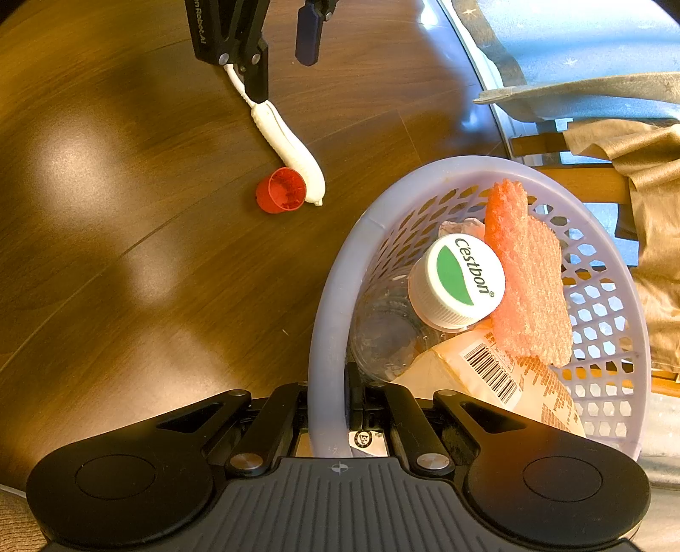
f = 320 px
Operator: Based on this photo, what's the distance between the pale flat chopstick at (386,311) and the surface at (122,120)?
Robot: The camera can't see the pale flat chopstick from here.
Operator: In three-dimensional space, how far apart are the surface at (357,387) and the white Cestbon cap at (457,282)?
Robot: The distance is about 5.3 centimetres.
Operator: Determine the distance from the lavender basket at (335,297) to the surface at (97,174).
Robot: About 22.4 centimetres apart.
